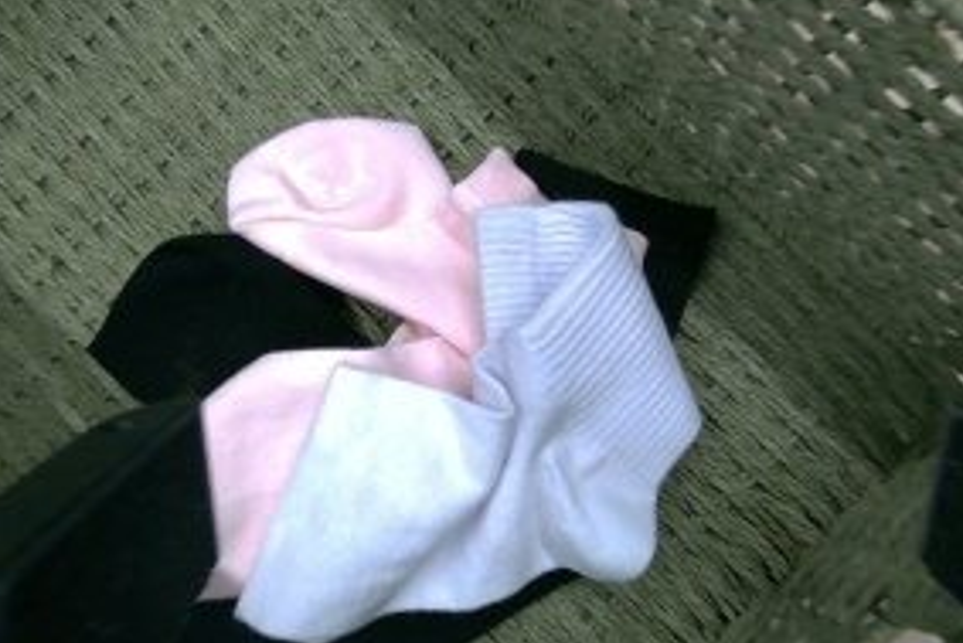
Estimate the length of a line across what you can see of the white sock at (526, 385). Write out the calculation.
Actual size ≈ 13.3 cm
Opposite edges: (431, 608), (602, 207)
Size in the image = √((602 − 431)² + (608 − 207)²) = 436 px
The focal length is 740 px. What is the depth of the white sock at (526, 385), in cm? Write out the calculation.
Distance from the camera = focal length × actual size ÷ size in the image = 740 × 13.3 ÷ 436 = 22.6 cm
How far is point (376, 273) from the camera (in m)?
0.245
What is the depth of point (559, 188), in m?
0.250
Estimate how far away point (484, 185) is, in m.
0.239
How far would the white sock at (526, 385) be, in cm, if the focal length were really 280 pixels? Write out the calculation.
Distance from the camera = focal length × actual size ÷ size in the image = 280 × 13.3 ÷ 436 = 8.5 cm
